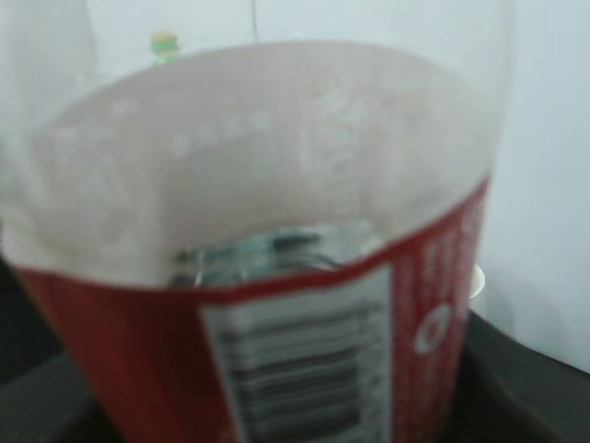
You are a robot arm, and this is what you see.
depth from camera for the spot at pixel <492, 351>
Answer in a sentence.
The z-distance from the camera to the spot at pixel <492, 351> is 78 mm.
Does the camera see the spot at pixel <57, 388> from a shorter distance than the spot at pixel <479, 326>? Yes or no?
yes
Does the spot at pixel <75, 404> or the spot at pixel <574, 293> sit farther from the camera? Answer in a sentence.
Between the spot at pixel <75, 404> and the spot at pixel <574, 293>, the more distant from the lens is the spot at pixel <574, 293>.
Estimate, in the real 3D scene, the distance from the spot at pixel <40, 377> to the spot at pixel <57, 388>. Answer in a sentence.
distance from the spot at pixel <40, 377> to the spot at pixel <57, 388> is roughly 6 mm
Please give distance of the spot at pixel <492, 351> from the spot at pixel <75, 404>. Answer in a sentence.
A straight line from the spot at pixel <492, 351> to the spot at pixel <75, 404> would be 66 mm long.
